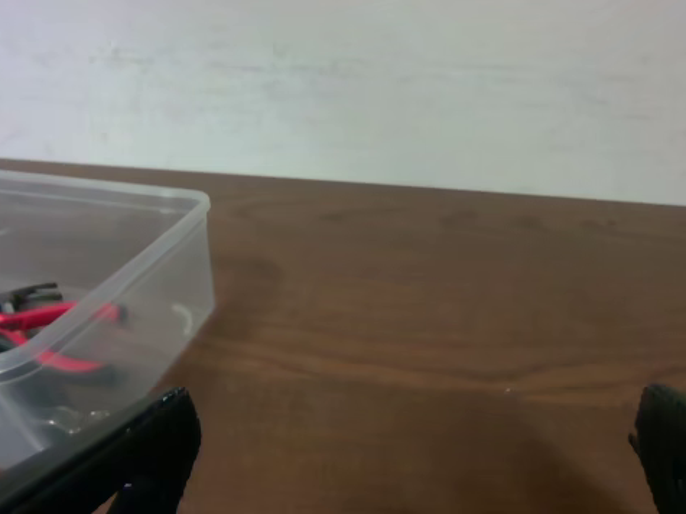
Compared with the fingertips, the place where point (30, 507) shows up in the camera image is lower.
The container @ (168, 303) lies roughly 26.1 cm from the fingertips.
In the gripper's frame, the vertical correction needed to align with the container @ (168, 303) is 8.6 cm down.
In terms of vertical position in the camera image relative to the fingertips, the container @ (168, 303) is further up.
